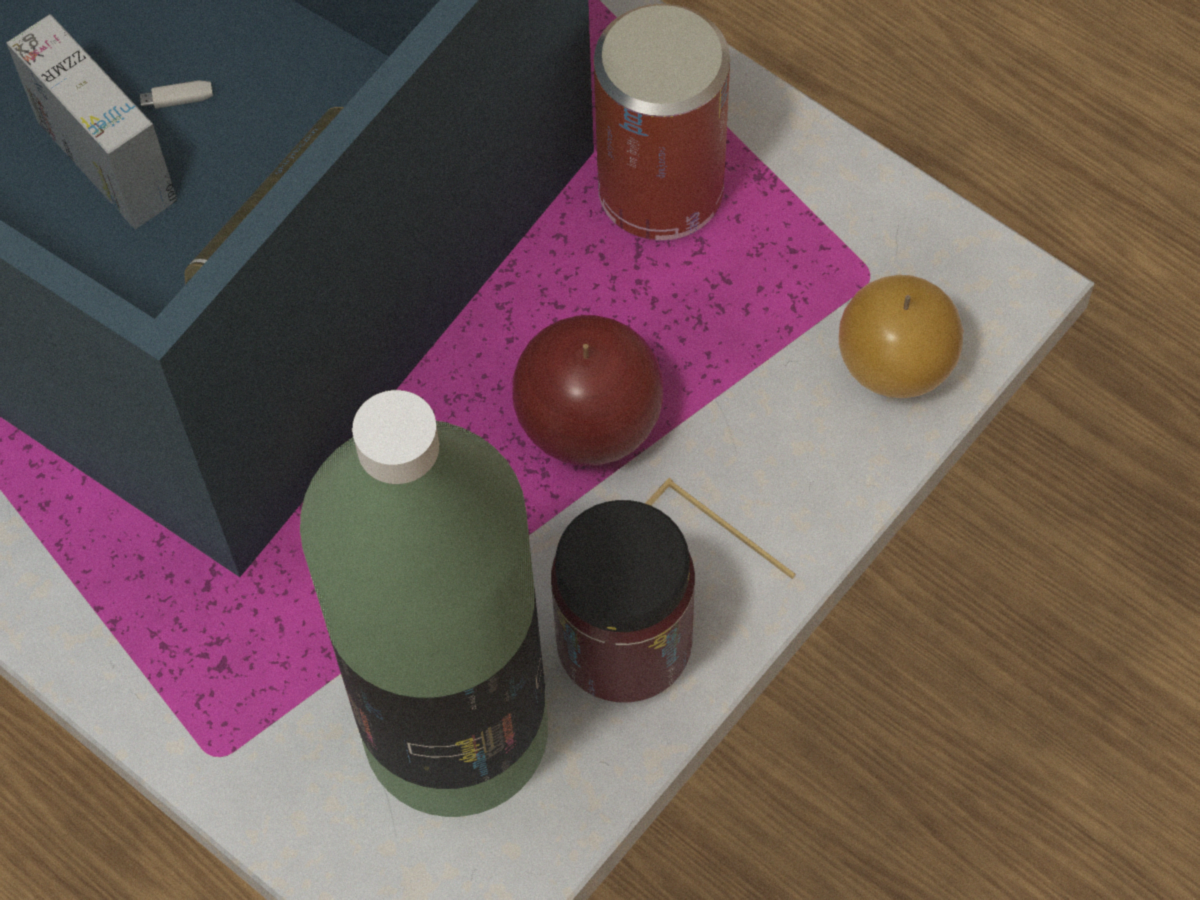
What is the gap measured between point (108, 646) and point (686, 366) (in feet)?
1.046

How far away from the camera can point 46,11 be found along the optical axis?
1.343m

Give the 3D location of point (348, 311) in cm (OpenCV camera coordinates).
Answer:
(-11.7, -6.4, 113.3)

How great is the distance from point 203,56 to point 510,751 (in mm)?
458

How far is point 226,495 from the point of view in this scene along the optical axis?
3.691 feet

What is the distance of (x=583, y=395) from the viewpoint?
1160 mm

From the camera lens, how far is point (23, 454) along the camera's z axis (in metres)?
1.224

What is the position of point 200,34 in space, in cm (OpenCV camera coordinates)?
(-21.8, -22.7, 133.5)

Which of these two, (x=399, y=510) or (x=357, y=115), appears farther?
(x=357, y=115)

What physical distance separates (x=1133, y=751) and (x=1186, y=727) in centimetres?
5.1

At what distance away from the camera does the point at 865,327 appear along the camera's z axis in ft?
3.907

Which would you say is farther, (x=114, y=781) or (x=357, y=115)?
(x=114, y=781)

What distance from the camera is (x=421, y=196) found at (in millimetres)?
1134

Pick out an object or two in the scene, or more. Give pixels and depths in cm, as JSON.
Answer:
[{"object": "can", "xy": [661, 120], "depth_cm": 117.0}, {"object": "hex key", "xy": [720, 522], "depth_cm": 119.8}]

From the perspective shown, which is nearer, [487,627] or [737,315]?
[487,627]

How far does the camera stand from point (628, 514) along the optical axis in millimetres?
1094

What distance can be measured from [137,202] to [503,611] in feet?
1.349

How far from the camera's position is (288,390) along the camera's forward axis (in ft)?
3.681
